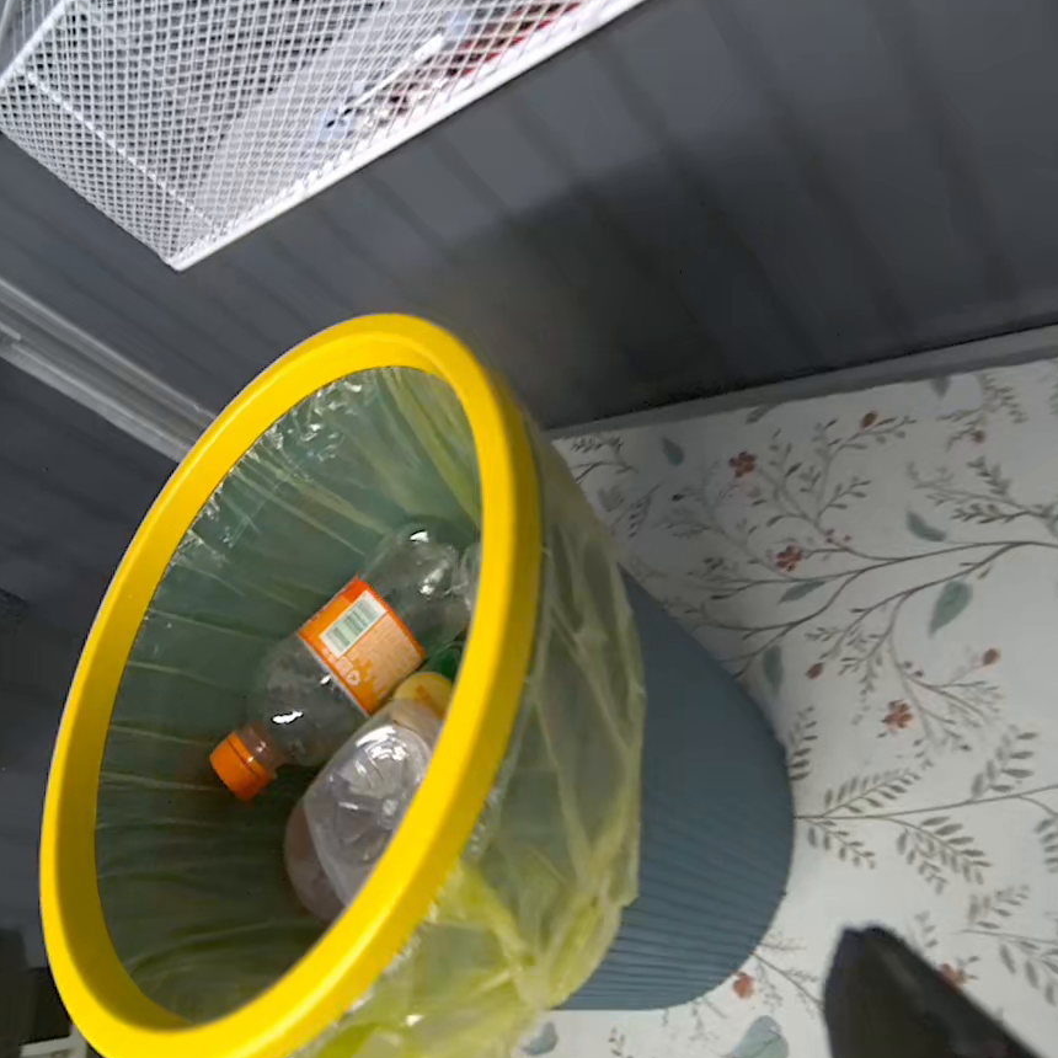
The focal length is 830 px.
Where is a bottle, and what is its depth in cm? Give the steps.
Location: (336, 669)
Edges: (222, 781), (462, 549)
Size in the image = √((462 - 222)² + (781 - 549)²) = 334 px
Physical size ≈ 16.4 cm
Distance from the camera = focal length × physical size / size in the image = 830 × 16.4 / 334 = 40.8 cm
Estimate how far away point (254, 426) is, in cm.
39.7
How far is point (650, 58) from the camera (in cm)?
40.0
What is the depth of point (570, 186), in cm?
48.4
